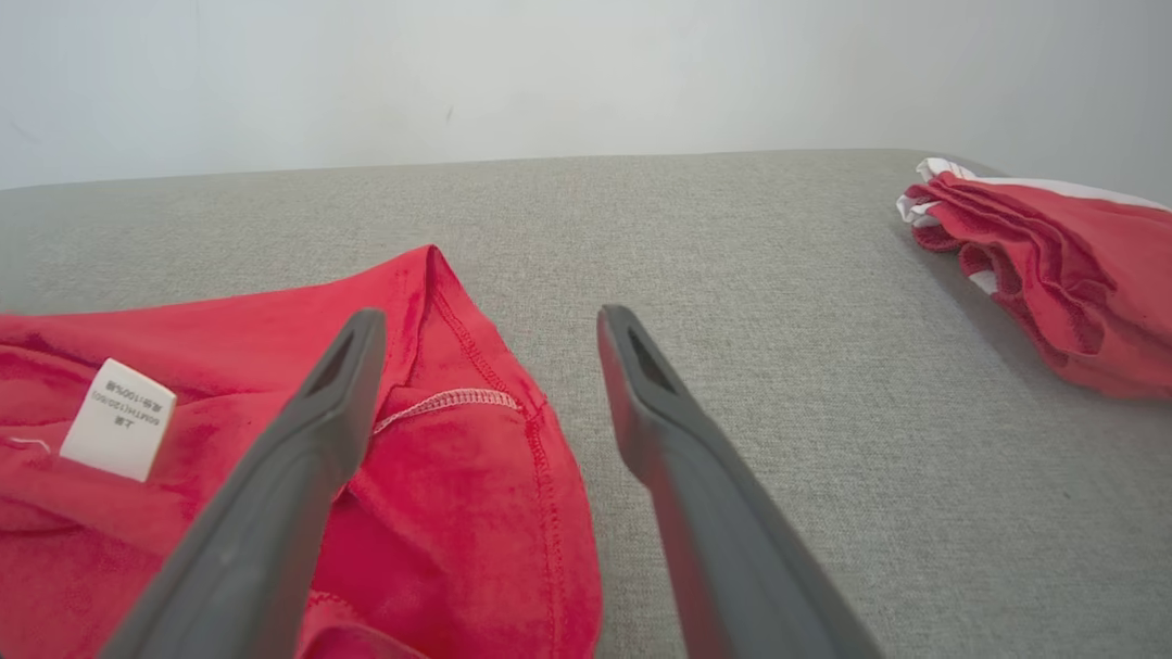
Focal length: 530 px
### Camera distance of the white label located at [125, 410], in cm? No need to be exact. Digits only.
16

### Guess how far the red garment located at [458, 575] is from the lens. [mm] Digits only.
160

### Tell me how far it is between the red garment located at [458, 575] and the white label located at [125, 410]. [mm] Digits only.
114

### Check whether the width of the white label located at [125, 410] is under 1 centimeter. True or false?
false

